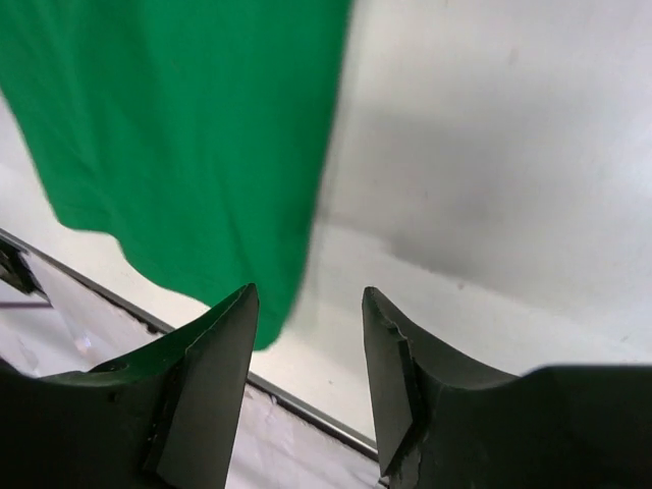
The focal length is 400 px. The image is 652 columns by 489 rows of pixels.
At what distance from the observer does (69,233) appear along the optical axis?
30.5 cm

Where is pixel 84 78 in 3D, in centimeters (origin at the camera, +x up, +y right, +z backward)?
(7.8, -11.0, -17.9)

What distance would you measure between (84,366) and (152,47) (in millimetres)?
564

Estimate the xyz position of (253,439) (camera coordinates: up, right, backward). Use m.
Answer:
(-0.178, -0.069, -0.375)

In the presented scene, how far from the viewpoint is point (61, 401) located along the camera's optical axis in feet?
0.141

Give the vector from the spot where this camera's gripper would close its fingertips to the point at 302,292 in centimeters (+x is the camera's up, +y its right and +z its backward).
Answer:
(-0.5, -0.6, -5.8)

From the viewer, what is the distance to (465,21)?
0.106 meters

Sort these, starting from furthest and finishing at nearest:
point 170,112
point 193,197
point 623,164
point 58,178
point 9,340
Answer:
1. point 9,340
2. point 58,178
3. point 193,197
4. point 170,112
5. point 623,164

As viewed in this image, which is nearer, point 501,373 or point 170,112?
point 501,373

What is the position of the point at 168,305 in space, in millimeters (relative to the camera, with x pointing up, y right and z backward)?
(-40, -116, -294)

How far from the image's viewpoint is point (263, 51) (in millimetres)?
133

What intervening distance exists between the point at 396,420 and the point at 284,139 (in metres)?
0.105

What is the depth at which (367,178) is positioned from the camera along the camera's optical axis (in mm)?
149

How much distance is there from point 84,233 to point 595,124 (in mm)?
315

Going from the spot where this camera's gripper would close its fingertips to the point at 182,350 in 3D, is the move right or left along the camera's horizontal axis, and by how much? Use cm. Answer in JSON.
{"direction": "left", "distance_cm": 2.4}

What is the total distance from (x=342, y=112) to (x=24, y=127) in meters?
0.207

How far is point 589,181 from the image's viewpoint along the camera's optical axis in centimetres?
11.4

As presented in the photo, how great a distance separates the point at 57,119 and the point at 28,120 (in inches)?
1.17

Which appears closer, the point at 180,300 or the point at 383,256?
the point at 383,256

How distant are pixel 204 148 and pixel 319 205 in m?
0.055

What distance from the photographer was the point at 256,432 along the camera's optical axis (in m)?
0.355

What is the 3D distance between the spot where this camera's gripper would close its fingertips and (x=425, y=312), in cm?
5.6

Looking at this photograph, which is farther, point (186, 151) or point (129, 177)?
point (129, 177)

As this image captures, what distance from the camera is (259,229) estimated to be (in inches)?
7.25

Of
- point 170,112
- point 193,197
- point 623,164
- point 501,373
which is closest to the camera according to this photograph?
point 501,373

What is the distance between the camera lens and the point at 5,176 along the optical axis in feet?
0.988

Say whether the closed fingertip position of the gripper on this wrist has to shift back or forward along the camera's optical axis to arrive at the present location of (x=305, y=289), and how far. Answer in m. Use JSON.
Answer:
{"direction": "forward", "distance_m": 0.056}
